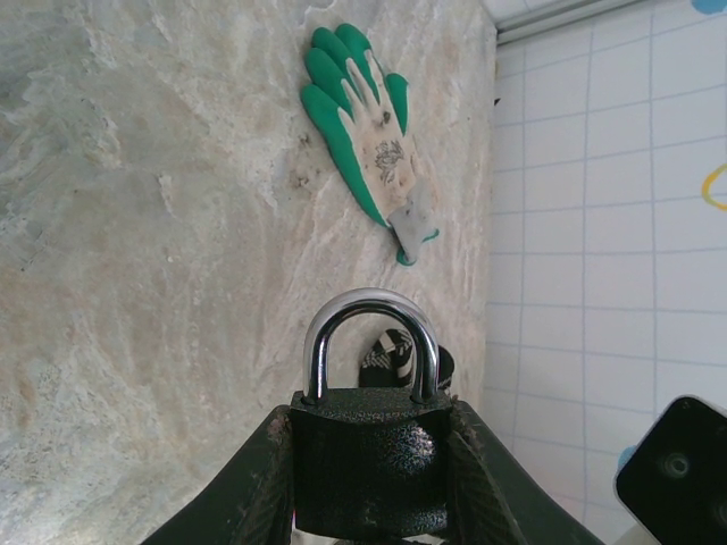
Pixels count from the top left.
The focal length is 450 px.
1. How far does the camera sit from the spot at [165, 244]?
Approx. 9.9 inches
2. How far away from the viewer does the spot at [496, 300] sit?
Approx. 28.0 inches
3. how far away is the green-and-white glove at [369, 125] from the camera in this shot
Approx. 14.7 inches
